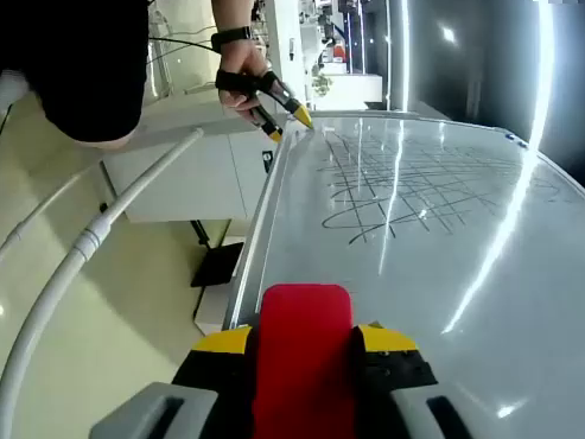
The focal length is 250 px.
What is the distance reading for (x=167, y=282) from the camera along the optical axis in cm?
113.9

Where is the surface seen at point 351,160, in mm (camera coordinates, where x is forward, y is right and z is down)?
(313, 77, -77)

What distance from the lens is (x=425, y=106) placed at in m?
3.340

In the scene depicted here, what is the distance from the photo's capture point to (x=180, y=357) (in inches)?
44.89

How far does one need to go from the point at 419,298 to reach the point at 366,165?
19.6 cm

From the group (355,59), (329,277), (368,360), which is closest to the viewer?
(368,360)

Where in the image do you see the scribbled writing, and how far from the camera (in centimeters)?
(408, 185), 25.5 centimeters

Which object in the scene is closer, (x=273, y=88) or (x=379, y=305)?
(x=379, y=305)

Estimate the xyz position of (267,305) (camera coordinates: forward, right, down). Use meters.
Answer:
(0.113, -0.012, 0.041)

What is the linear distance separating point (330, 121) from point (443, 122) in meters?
0.279

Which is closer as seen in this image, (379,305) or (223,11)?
(379,305)

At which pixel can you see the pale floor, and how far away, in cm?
(135, 322), 84.9 cm

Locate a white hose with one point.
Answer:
[76,250]

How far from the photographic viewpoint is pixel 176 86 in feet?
3.879

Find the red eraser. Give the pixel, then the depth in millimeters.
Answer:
(301,381), 85 millimeters

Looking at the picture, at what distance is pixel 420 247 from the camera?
180 millimetres

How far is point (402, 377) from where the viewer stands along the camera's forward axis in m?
0.066

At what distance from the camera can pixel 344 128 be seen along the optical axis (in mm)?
430

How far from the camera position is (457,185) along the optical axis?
0.249 m

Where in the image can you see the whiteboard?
[515, 286]

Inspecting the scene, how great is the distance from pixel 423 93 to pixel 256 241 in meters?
4.327

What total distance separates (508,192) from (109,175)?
42.66 inches
